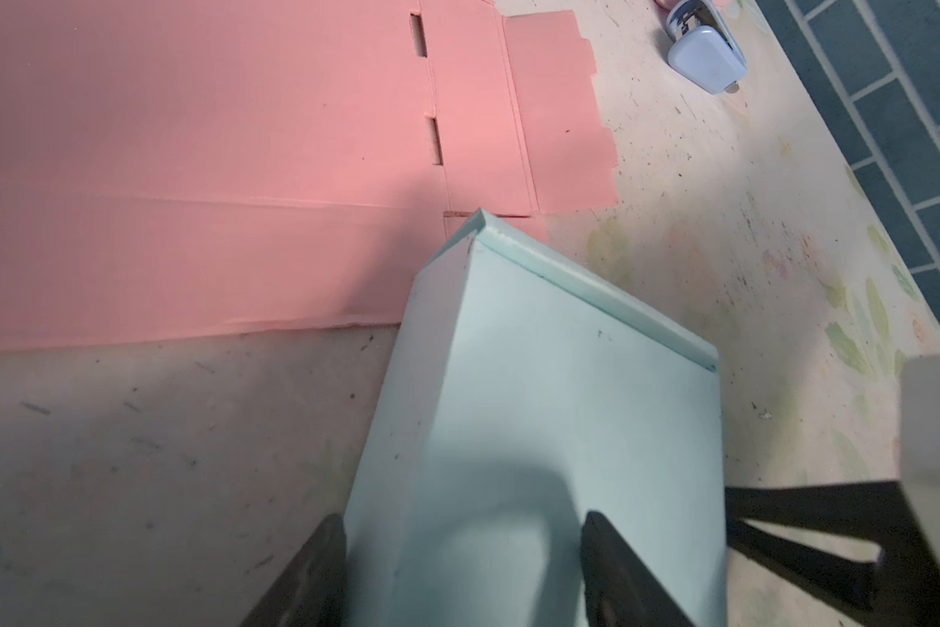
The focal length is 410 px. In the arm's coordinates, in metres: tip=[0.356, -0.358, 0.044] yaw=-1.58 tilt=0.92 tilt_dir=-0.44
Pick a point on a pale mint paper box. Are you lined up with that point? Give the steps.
Pale mint paper box: pixel (525, 403)
Where the gripper would land, going straight down: (458, 533)
Offset right in the image ~ 0.016 m
Offset up in the image ~ 0.027 m
Image right, in the arm's axes = (cos(yaw), sin(yaw)) = (cos(-1.58), sin(-1.58)) = (-0.009, -1.000)
Image up, in the arm's axes = (-sin(yaw), cos(yaw)) = (1.000, -0.009)
Move = offset right * image right + offset up * image up = 0.016 * (-0.009, -1.000) + 0.027 * (1.000, -0.009) = (0.027, -0.016) m
Goal = tip + move = (0.356, -0.358) + (0.027, -0.016) = (0.383, -0.374) m
Distance to move = sqrt(0.027**2 + (-0.016)**2) = 0.031 m
Lined up (within 0.02 m)? 0.031 >= 0.02, so no
